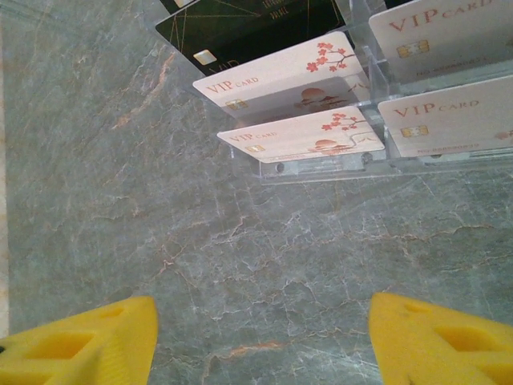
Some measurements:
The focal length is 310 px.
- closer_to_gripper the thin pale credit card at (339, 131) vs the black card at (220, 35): thin pale credit card
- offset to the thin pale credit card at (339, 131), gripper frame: right by 1.6 inches; up by 1.1 inches; forward by 3.7 inches
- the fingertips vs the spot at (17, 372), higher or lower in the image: higher
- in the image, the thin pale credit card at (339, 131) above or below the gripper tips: above
